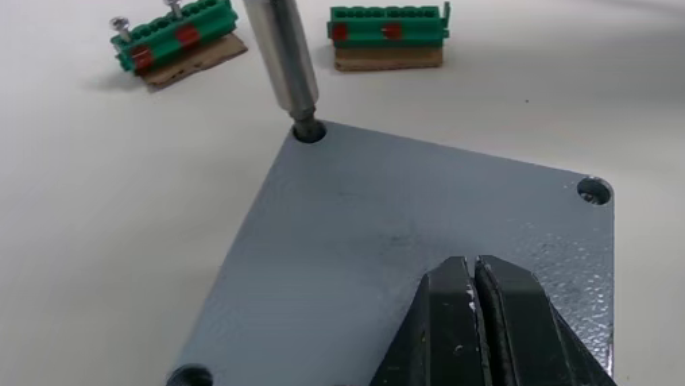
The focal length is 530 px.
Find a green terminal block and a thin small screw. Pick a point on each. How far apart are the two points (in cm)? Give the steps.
Green terminal block: pixel (149, 45), depth ≈ 19.7 cm
Thin small screw: pixel (173, 0), depth ≈ 20.7 cm
Difference in the image plane ≈ 2.1 cm
Depth difference = 20.7 − 19.7 = 1.0 cm
Total distance = √(difference in the image plane² + depth difference²) = √(2.1² + 1.0²) = 2.3 cm
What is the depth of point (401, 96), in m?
0.206
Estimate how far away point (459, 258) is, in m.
0.100
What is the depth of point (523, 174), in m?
0.121
